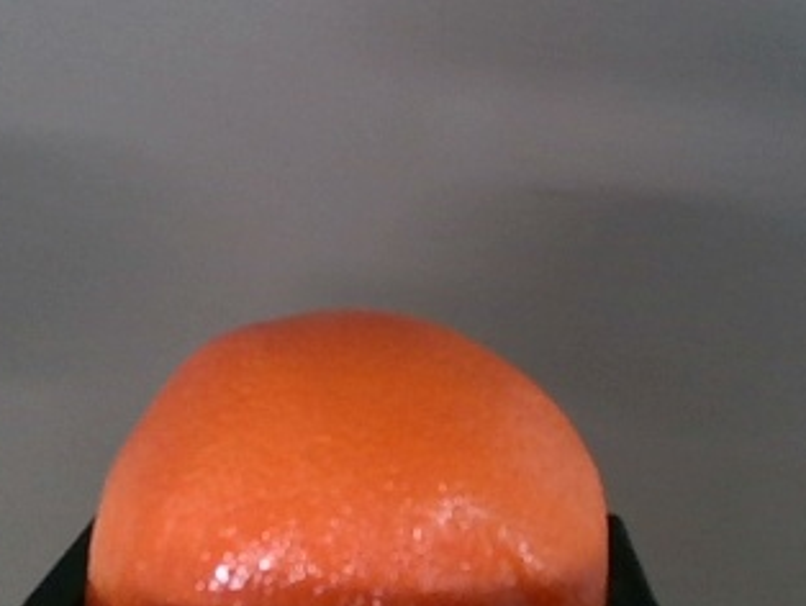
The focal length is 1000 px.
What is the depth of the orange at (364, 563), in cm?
12.9
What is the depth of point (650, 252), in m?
0.301
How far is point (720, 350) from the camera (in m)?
0.312
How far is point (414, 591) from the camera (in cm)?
11.8
